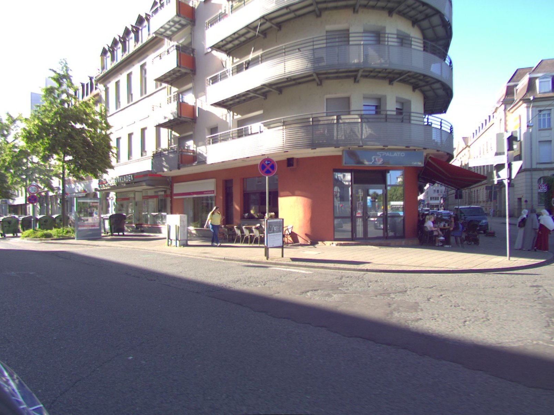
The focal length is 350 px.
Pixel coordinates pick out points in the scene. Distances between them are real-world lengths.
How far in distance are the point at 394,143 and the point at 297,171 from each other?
13.5ft

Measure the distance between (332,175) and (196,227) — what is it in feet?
39.0

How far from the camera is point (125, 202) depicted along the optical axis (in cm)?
2961

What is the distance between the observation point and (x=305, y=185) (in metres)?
14.8

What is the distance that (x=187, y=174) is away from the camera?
20.0 meters

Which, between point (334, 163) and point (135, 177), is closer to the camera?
point (334, 163)

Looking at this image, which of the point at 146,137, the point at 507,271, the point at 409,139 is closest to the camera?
the point at 507,271

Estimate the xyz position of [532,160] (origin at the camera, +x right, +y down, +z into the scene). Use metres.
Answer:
(37.62, -6.69, 50.24)

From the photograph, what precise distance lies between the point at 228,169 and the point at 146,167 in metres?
10.6

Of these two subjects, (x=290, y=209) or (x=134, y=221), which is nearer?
(x=290, y=209)

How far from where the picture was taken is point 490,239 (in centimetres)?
1999

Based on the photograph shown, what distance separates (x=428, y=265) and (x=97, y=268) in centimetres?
988

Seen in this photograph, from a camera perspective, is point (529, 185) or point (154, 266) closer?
point (154, 266)

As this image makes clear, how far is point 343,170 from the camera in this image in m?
14.3

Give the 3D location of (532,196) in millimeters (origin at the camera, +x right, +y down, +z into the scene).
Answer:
(37479, -1490, 50078)

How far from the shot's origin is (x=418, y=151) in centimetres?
1379

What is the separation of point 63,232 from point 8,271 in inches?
560

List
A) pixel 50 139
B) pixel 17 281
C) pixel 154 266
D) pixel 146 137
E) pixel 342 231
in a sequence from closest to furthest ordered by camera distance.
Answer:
pixel 17 281 < pixel 154 266 < pixel 342 231 < pixel 50 139 < pixel 146 137

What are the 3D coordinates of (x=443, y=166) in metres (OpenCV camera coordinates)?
(7.36, -1.74, 15.11)

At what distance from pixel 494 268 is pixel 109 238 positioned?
2107 cm

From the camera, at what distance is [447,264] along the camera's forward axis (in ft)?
32.9

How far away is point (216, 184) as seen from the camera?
19.2 metres

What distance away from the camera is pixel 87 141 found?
23.4 metres
